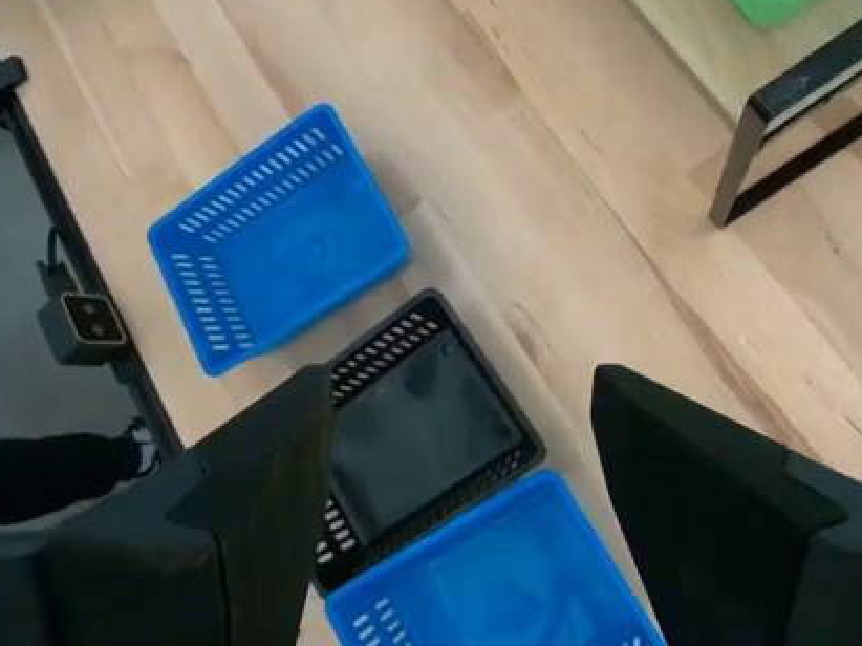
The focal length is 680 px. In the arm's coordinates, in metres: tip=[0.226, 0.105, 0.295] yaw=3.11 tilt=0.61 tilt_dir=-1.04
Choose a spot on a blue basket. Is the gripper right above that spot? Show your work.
Blue basket: pixel (279, 240)
Where the gripper would land: (617, 380)
Offset right in the image ≈ -0.228 m
Offset up in the image ≈ 0.099 m
Image right, in the arm's axes = (cos(yaw), sin(yaw)) = (cos(3.11), sin(3.11)) = (-1.000, 0.032)
Image up, in the arm's axes = (-sin(yaw), cos(yaw)) = (-0.032, -1.000)
Move = offset right × image right + offset up × image up = -0.228 × (-1.000, 0.032) + 0.099 × (-0.032, -1.000) = (0.225, -0.106) m
Goal = tip + move = (0.226, 0.105) + (0.225, -0.106) = (0.451, -0.001) m
Distance to move = √(0.225² + (-0.106)²) = 0.249 m
Lined up (within 0.02 m)? 0.249 ≥ 0.02, so no
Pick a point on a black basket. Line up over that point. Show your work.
Black basket: pixel (416, 361)
Where the gripper would land: (617, 380)
Offset right in the image ≈ -0.124 m
Offset up in the image ≈ 0.012 m
Image right, in the arm's axes = (cos(yaw), sin(yaw)) = (cos(3.11), sin(3.11)) = (-1.000, 0.032)
Image up, in the arm's axes = (-sin(yaw), cos(yaw)) = (-0.032, -1.000)
Move = offset right × image right + offset up × image up = -0.124 × (-1.000, 0.032) + 0.012 × (-0.032, -1.000) = (0.124, -0.016) m
Goal = tip + move = (0.226, 0.105) + (0.124, -0.016) = (0.350, 0.089) m
Distance to move = √(0.124² + (-0.016)²) = 0.125 m
Lined up before the move (within 0.02 m)? 0.125 ≥ 0.02, so no
